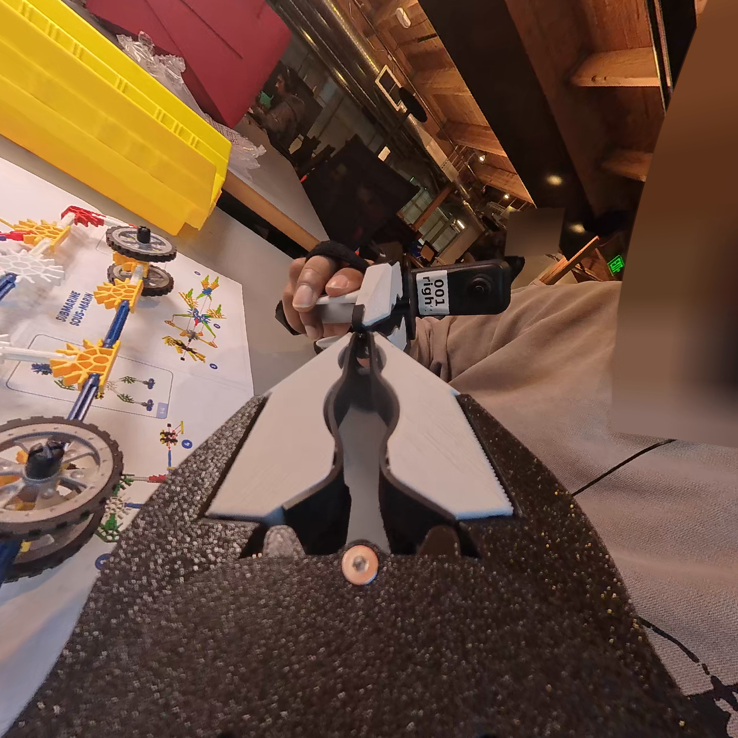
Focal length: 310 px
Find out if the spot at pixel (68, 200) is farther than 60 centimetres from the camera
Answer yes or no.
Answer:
no
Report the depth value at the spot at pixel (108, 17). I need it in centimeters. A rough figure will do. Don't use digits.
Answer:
sixty-three centimetres
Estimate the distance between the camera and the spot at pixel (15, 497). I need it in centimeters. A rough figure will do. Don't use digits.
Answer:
ten centimetres
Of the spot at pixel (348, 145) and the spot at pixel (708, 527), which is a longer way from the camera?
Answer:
the spot at pixel (348, 145)
